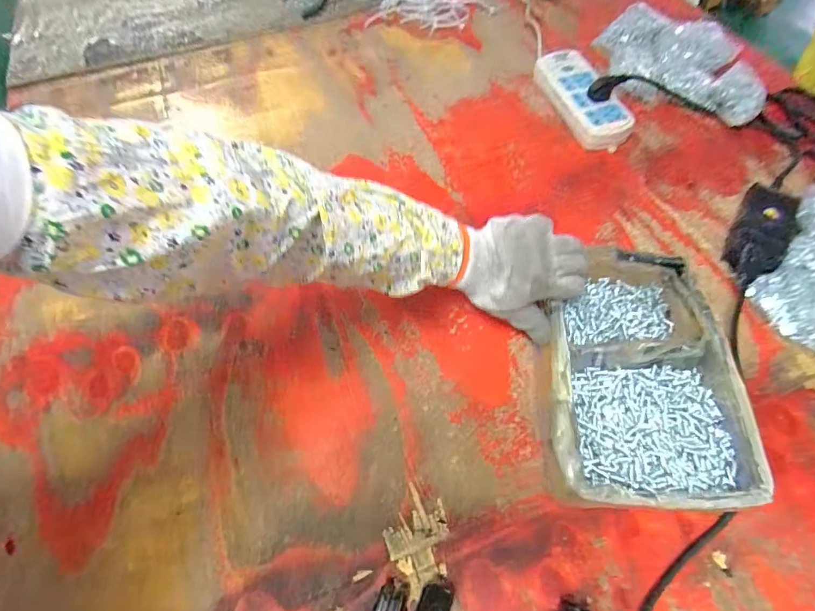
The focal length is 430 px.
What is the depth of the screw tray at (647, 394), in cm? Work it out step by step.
Edges: (660, 256), (662, 509)
Physical size ~ 25.1 cm
Size in the image = sqrt((662 - 660)**2 + (509 - 256)**2) = 253 px
Depth = focal length * physical size / size in the image = 430 * 25.1 / 253 = 42.7 cm
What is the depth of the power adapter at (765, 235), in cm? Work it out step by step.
Edges: (779, 190), (737, 285)
Physical size ~ 12.6 cm
Size in the image = sqrt((779 - 737)**2 + (285 - 190)**2) = 104 px
Depth = focal length * physical size / size in the image = 430 * 12.6 / 104 = 52.1 cm
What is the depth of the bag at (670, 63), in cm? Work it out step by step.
Edges: (602, 31), (765, 103)
Physical size ~ 28.9 cm
Size in the image = sqrt((765 - 602)**2 + (103 - 31)**2) = 178 px
Depth = focal length * physical size / size in the image = 430 * 28.9 / 178 = 69.8 cm
